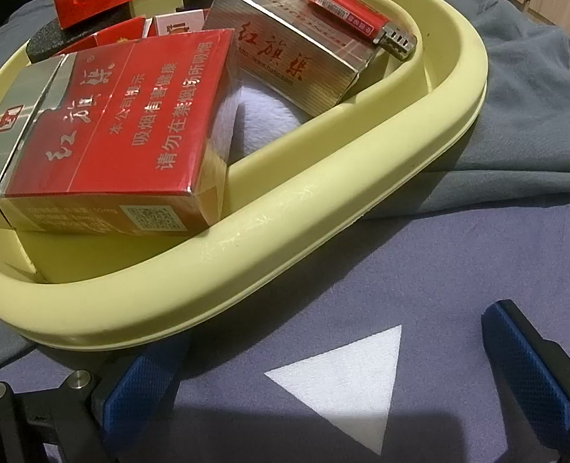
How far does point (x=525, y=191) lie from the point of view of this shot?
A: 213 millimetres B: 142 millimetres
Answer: B
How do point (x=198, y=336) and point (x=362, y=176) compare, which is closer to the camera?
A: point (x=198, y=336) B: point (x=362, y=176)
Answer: B
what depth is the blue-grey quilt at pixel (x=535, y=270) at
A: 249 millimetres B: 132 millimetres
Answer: B
